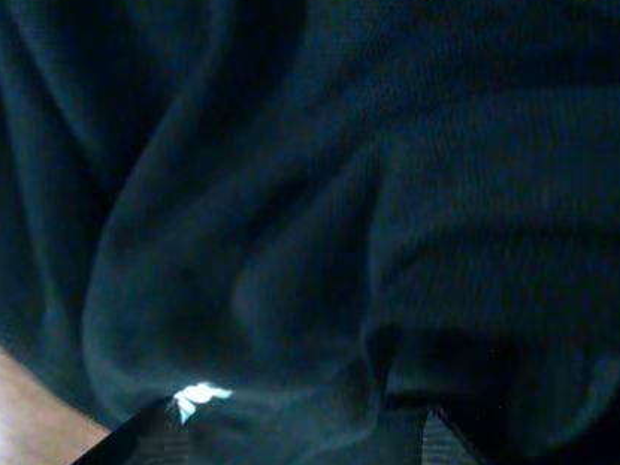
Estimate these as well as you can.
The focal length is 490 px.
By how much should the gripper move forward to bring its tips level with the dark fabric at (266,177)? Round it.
3 cm
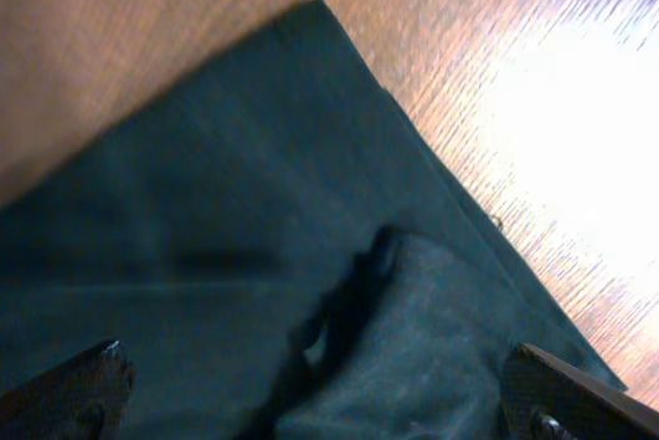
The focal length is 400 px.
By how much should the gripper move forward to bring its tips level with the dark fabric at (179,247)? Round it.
9 cm
